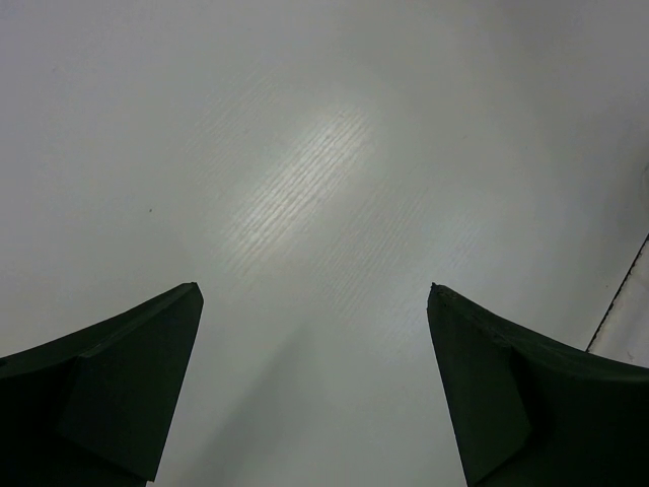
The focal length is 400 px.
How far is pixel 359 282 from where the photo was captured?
0.340 meters

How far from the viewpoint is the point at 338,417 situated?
1.059 ft

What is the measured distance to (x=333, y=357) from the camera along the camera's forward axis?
0.327 metres

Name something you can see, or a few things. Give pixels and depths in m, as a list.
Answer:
- table (305, 153): 0.340 m

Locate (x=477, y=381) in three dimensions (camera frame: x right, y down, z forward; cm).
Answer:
(3.8, 3.5, 10.1)

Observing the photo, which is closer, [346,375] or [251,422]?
[251,422]

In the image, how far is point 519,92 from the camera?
0.407 metres

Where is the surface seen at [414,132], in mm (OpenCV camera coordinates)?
(80, -104, 370)

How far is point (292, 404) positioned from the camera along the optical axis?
1.033 feet

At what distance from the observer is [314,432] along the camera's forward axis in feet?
1.039

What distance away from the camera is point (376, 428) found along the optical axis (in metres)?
0.330

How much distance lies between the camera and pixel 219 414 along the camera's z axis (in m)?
0.300

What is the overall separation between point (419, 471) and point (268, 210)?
25.5 centimetres

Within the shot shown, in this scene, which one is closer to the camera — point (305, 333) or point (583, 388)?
point (583, 388)

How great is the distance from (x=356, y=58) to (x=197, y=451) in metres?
0.354

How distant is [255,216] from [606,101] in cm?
40.9

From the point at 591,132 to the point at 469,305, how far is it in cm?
41.7
